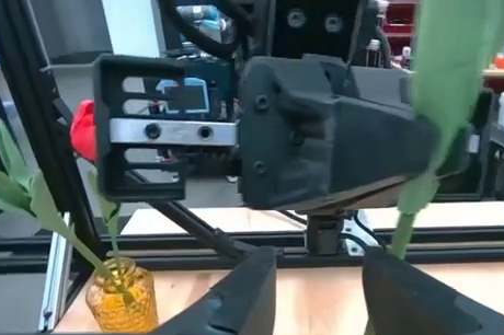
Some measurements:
Prompt: In a depth map from this camera where larger values mean farther, would the red flower @ (83, 142) have a smaller value than the yellow vase @ (119, 297)?
(1) yes
(2) no
Response: (1)

Prompt: When rendering a z-buffer whose values increase with distance from the camera, which has the smaller value, the red flower @ (83, 142) or the stem @ (404, 224)?
(1) the red flower
(2) the stem
Response: (2)

Prompt: If the gripper drifted off the stem @ (404, 224) and ended up over the yellow vase @ (119, 297), which way did it drift, right or left?
(1) left
(2) right
Response: (1)

Prompt: Which side edge, right or left, could the yellow vase @ (119, 297) reach only after the longer sideways trip?
(1) left
(2) right
Response: (2)

Prompt: Printed on a clear overhead transparency and flipped over, which side of the red flower @ (83, 142) would the stem @ (404, 224) show up on, left or right?
(1) left
(2) right
Response: (1)

